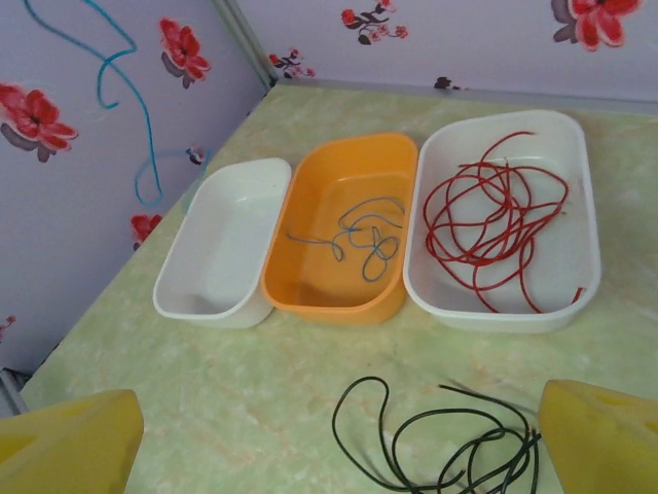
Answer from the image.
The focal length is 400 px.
Range to pixel x=392, y=146? Give it in cm.
50.8 cm
Which has the lower depth value, pixel x=325, y=362 or pixel x=154, y=216?
pixel x=325, y=362
Check whether the distance from the camera to pixel x=460, y=317 is below 16 cm. Reply YES or NO.
NO
Please tell me the depth of pixel x=197, y=243 as seen from the camera. Give it in cm.
58.1 cm
Pixel x=231, y=210 and pixel x=579, y=369: which is further from the camera?
pixel x=231, y=210
What's the length of the vector from pixel x=231, y=210 to pixel x=325, y=362? Give it in cm.
30.7 cm
Tell me how far it is between pixel x=579, y=369 and pixel x=460, y=317. Give it in cm.
11.4 cm
